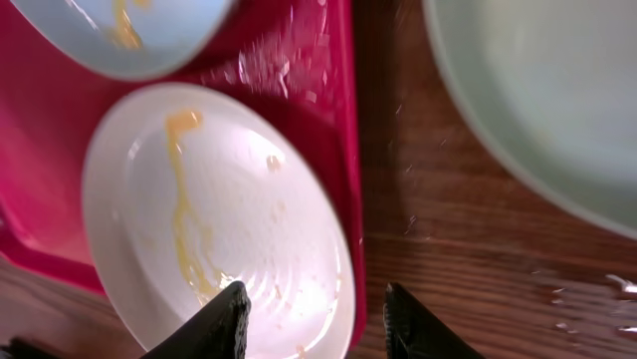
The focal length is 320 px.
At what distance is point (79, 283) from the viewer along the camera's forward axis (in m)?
0.297

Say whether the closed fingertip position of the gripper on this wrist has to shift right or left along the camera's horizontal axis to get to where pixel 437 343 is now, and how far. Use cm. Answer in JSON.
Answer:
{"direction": "right", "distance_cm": 2.3}

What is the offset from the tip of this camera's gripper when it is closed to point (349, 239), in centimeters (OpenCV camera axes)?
(1.7, -0.4, 6.8)

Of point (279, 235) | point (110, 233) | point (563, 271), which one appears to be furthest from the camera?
point (110, 233)

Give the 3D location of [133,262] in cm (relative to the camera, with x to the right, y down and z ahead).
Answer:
(-13.7, 6.4, 24.2)

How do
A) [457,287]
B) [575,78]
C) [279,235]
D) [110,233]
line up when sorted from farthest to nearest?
[110,233] → [279,235] → [457,287] → [575,78]

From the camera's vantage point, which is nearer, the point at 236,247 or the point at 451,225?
the point at 451,225

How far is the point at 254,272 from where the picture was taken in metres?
0.195

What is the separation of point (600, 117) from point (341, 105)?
93 mm

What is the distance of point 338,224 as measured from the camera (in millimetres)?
156

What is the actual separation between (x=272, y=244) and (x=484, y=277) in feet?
0.354

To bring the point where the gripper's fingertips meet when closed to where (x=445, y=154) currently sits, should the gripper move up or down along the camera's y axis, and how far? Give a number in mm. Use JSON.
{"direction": "up", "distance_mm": 45}

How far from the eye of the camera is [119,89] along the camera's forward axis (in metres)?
0.202

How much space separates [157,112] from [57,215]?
18.6 cm

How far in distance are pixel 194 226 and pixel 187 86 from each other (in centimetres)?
8.8

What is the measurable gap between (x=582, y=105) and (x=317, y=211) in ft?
0.374

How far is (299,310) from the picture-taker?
189 millimetres

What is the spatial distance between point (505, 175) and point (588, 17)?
5.7cm

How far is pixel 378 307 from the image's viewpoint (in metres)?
0.174

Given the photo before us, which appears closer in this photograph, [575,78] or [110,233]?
[575,78]

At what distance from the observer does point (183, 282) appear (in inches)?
8.91

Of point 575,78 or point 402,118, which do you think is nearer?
point 575,78

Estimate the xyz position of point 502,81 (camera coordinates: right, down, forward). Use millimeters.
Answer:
(68, -35, 117)

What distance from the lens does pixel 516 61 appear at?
0.371 feet

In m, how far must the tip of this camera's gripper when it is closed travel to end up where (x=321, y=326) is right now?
0.103

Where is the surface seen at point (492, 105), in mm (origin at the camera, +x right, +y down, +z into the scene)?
(66, -27, 120)

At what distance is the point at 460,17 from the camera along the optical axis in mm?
114
